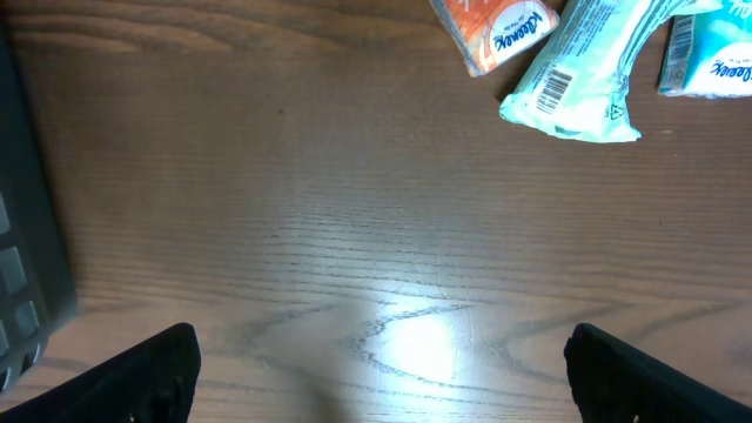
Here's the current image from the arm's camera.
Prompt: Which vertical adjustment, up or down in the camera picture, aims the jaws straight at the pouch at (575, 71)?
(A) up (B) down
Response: A

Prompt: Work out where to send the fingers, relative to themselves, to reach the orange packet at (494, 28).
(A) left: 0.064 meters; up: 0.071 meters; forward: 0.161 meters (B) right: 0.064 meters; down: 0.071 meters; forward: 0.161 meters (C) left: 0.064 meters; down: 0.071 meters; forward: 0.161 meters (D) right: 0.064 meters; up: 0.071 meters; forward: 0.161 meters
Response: D

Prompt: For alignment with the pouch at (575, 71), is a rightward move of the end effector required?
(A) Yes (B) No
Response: A

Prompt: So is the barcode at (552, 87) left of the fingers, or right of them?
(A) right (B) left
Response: A

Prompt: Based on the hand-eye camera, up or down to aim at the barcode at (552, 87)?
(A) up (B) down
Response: A

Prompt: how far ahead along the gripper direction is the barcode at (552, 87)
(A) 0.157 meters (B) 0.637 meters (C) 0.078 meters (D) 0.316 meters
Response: A

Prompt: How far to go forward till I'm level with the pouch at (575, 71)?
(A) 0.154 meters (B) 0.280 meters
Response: A

